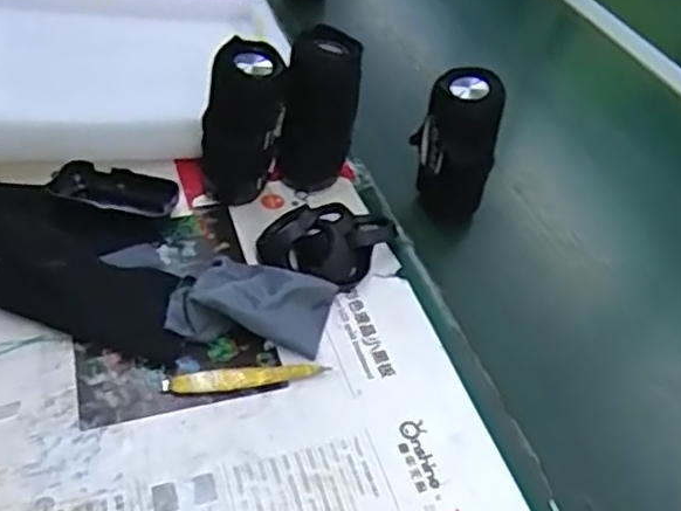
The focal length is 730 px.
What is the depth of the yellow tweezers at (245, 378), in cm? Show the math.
Edge pixels: (162, 381), (329, 369)
True span across the line of sight ~ 12.2 cm
Span in the image = sqrt((329 - 162)**2 + (381 - 369)**2) = 167 px
Depth = focal length * true span / span in the image = 730 * 12.2 / 167 = 53.3 cm
